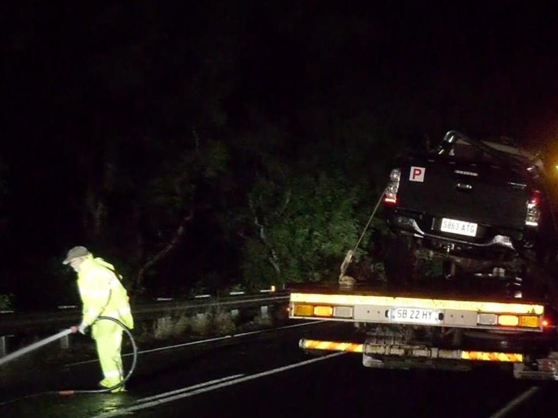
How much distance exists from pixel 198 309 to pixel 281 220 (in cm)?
913

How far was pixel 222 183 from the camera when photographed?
2660 cm

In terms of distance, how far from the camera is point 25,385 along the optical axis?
11.4 m

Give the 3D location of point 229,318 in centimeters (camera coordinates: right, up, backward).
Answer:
(-90, -199, -1896)

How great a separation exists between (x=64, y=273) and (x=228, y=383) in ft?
43.1

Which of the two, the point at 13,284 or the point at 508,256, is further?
the point at 13,284

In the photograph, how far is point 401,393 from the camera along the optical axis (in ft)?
37.5

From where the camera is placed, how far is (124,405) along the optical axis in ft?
32.8

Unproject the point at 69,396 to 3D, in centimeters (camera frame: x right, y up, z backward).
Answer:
(-208, -187, -1045)

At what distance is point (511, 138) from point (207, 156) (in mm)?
12127

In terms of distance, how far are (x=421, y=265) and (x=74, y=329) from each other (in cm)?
455

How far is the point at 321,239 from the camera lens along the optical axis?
27.0 meters

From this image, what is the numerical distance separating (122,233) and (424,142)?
28.5 ft

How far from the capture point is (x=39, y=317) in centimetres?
1396

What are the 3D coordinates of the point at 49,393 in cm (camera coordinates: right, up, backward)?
(-230, -186, -1056)

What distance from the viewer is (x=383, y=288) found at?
12297mm

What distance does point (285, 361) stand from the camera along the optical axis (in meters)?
13.8

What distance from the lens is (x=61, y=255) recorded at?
2516cm

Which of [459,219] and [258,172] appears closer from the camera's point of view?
[459,219]

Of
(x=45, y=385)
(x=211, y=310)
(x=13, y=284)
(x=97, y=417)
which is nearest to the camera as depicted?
(x=97, y=417)

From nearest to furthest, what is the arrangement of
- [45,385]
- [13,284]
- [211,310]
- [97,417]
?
1. [97,417]
2. [45,385]
3. [211,310]
4. [13,284]

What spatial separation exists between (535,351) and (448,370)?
973mm

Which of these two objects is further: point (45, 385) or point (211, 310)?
point (211, 310)
